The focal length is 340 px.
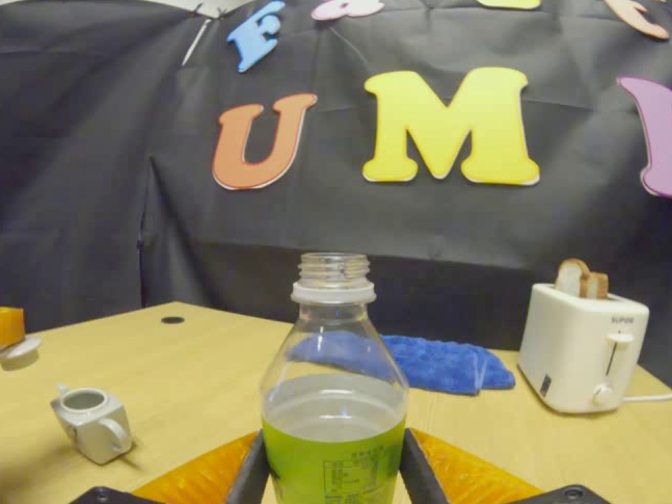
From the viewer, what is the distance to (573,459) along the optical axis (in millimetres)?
206

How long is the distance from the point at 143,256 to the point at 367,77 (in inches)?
37.15

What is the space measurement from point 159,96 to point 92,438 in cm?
131.6

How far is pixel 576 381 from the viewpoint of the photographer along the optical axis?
0.293 metres

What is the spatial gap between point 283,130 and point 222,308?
0.557m

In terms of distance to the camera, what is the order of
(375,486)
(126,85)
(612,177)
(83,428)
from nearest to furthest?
(375,486)
(83,428)
(612,177)
(126,85)

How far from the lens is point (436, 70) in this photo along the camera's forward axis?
0.639 m

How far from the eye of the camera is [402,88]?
2.210ft

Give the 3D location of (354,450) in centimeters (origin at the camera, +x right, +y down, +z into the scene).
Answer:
(0.6, 7.7, 9.5)

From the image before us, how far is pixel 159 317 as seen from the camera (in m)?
0.721

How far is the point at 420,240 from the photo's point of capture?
622mm

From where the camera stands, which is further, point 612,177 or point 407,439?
point 612,177

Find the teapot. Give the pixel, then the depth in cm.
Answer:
[91,421], 18.7 cm

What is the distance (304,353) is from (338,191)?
0.634 metres

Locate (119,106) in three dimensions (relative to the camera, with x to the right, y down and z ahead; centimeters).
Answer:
(-77.0, -62.4, 90.6)

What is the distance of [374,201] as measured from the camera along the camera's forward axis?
2.214 ft

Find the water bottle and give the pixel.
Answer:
[333,424]

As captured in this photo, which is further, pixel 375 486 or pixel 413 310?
pixel 413 310

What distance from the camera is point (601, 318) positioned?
28.0 cm

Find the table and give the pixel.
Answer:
(169, 372)

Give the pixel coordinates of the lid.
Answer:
(16, 352)
